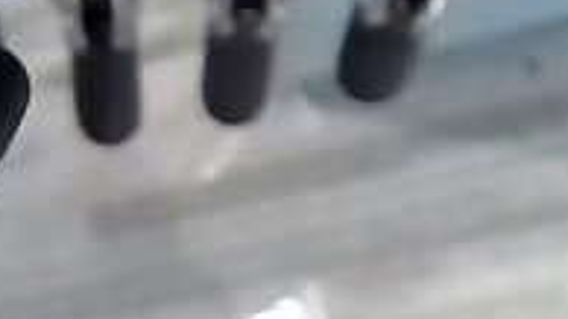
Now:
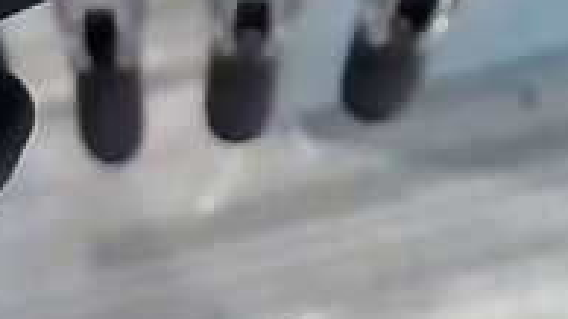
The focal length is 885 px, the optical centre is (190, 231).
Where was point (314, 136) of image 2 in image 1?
[315, 104]
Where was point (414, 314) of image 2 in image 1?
[411, 284]
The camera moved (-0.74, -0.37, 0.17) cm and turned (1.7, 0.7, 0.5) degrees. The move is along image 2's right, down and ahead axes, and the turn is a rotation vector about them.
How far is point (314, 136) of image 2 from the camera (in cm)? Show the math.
In image 1: (315, 104)
Lens distortion: small
Without the rotation = (315, 104) rotated by (-1.7, -0.7, -0.5) degrees = (303, 130)
Parallax in x = 303 − 314 = -11 px
Pixels from centre = 303 − 190 = 113 px
Depth = (focal length × move right − pixels from centre × move ahead) / parallax = (885 × (-0.74) − 113 × 0.17) / (-11) = (-654.9 − 19.21) / (-11) = -674.11 / (-11) = 61.3 cm
